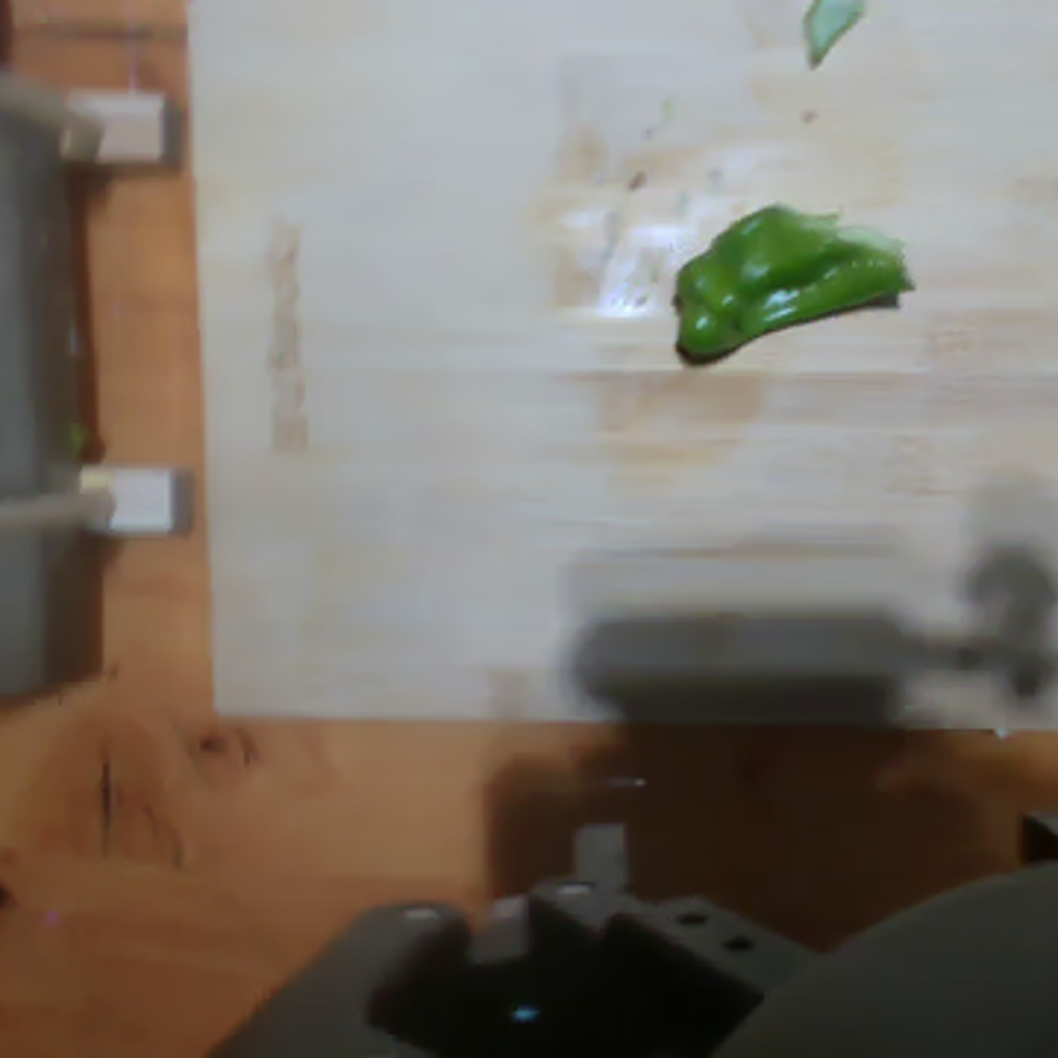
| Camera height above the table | 424 mm |
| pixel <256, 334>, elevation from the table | 15 mm |
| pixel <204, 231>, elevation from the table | 16 mm |
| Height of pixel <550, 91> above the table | 15 mm |
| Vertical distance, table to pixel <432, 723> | 0 mm |
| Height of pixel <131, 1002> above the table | 0 mm |
